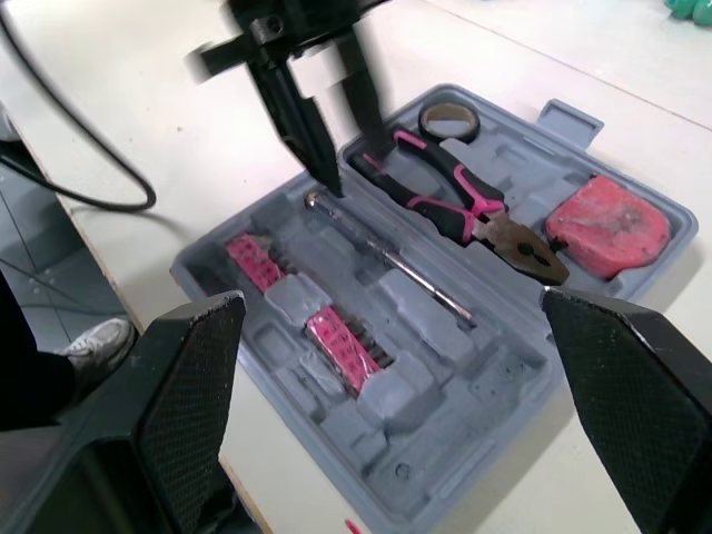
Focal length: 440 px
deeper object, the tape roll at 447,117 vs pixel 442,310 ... tape roll at 447,117
